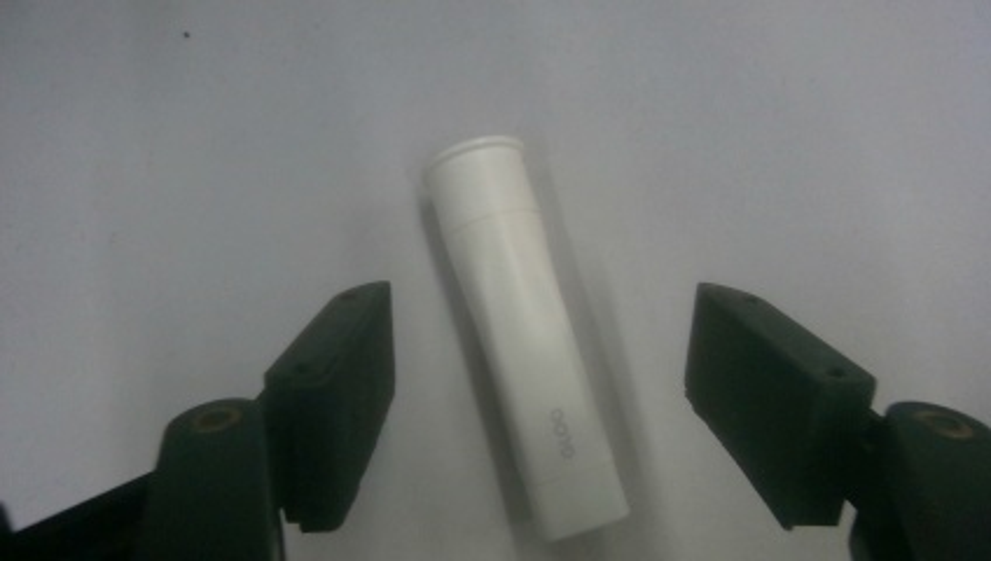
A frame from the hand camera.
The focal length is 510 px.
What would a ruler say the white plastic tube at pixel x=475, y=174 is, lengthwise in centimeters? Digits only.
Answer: 8.6
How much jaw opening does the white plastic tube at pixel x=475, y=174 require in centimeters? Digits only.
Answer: 1.9
